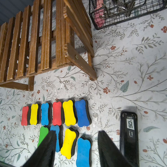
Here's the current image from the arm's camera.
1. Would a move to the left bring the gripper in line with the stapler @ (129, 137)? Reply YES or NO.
NO
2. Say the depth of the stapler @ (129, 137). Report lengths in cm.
Looking through the camera, the stapler @ (129, 137) is about 19.5 cm away.
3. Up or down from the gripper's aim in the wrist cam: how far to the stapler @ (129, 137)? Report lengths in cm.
From the hand camera's perspective, the stapler @ (129, 137) is offset from the gripper centerline by 9.6 cm down.
